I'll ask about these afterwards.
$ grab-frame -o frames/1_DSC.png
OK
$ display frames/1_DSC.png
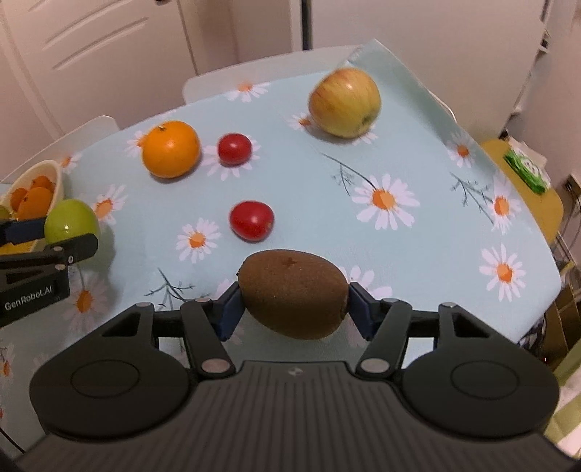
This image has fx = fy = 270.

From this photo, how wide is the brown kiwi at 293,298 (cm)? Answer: 5.2 centimeters
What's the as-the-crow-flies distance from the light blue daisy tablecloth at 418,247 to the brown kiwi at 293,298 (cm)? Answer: 12.9 centimeters
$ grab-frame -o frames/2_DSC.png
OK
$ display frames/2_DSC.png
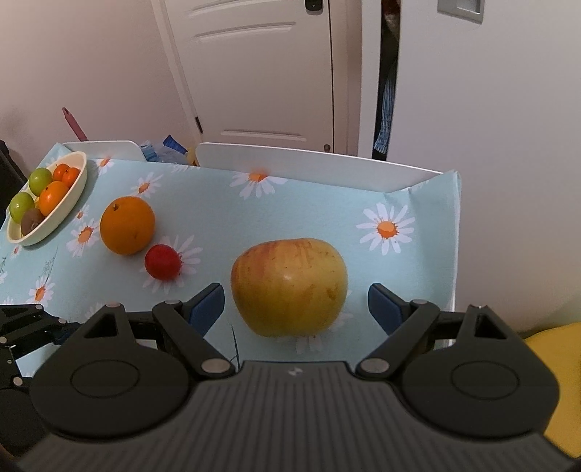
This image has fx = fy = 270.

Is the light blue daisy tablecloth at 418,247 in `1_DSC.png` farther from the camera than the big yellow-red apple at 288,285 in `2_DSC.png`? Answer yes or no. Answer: yes
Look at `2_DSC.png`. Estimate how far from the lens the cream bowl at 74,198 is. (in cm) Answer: 28.6 centimeters
